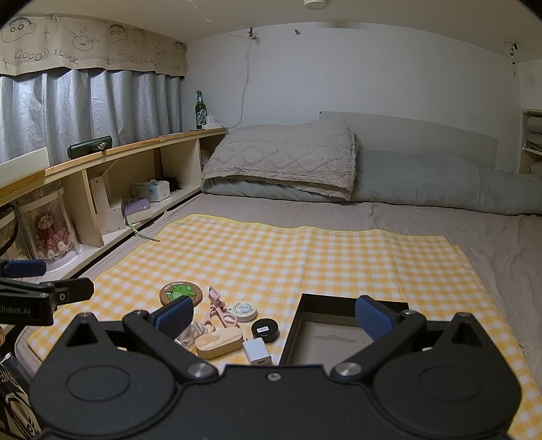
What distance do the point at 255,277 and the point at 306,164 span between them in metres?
0.632

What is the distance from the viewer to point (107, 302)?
47.4cm

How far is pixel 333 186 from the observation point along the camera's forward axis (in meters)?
1.066

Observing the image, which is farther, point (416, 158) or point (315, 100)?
point (315, 100)

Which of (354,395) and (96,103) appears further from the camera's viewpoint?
(96,103)

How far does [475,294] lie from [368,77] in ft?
4.032

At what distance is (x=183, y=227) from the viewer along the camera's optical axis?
854 mm

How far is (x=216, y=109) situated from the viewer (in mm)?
1422

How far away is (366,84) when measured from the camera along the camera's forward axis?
3.833 ft

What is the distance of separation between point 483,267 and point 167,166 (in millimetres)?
1490

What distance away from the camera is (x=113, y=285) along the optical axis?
0.530 meters

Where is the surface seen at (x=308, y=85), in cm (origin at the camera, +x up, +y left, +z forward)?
(84.3, -18.0, 125.1)

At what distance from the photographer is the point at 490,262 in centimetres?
57.8

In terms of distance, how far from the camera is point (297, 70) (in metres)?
1.221

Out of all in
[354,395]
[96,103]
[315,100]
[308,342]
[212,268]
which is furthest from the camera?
[315,100]

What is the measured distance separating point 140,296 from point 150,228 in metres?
0.390

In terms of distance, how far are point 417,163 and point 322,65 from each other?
751mm

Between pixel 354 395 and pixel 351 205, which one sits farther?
pixel 351 205

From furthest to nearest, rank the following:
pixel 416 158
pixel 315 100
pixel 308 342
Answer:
pixel 315 100
pixel 416 158
pixel 308 342

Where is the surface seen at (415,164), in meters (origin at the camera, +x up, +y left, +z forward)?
(0.347, -0.696, 1.093)

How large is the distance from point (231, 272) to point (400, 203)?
848 mm

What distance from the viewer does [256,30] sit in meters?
1.147

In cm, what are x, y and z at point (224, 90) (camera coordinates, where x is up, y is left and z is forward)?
(89.1, 32.2, 135.8)
